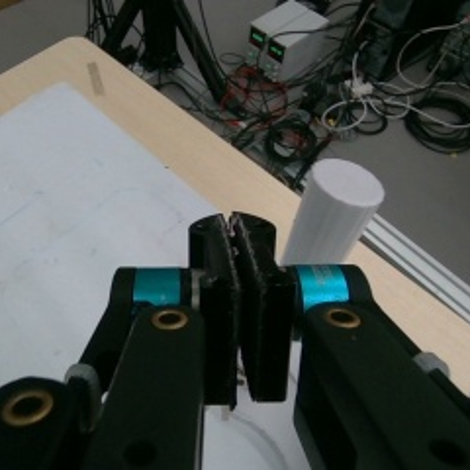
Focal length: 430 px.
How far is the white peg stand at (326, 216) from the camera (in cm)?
11.6
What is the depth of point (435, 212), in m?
1.188
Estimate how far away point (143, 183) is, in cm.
43.7
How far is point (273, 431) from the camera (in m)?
0.304
